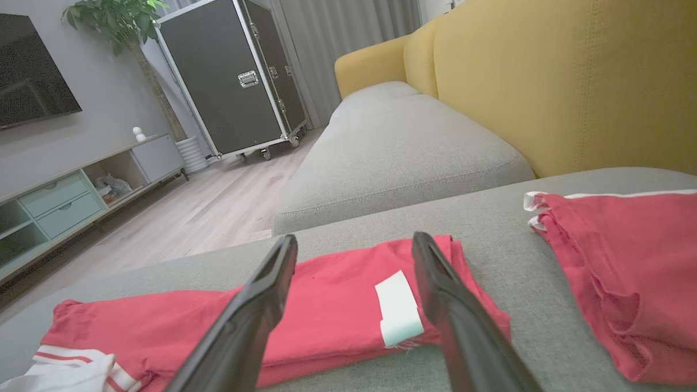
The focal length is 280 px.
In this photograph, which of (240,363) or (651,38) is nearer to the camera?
(240,363)

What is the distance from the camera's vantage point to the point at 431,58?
145.7cm

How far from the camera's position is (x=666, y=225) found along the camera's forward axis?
18.7cm

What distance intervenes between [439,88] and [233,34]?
1783mm

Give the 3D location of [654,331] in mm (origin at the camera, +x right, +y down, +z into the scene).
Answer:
(155, 68, 130)

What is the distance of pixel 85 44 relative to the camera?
8.257ft

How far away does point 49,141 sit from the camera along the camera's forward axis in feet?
6.713

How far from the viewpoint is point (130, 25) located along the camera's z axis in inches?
106.04

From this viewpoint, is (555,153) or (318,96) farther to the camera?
(318,96)

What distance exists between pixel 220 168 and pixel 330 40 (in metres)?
1.864

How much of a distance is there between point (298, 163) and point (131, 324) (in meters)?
2.097

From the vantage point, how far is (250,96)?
2.481 meters

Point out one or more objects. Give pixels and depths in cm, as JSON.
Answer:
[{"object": "yellow backrest", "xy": [558, 75], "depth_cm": 46.8}, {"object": "garment", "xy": [333, 306], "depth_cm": 21.6}]

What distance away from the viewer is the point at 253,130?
2595 mm

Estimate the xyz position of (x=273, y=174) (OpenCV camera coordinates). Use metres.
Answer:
(-0.575, -0.162, 2.209)

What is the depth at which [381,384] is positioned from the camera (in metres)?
0.168

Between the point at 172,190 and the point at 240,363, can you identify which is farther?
the point at 172,190

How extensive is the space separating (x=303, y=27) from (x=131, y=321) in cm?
361.7
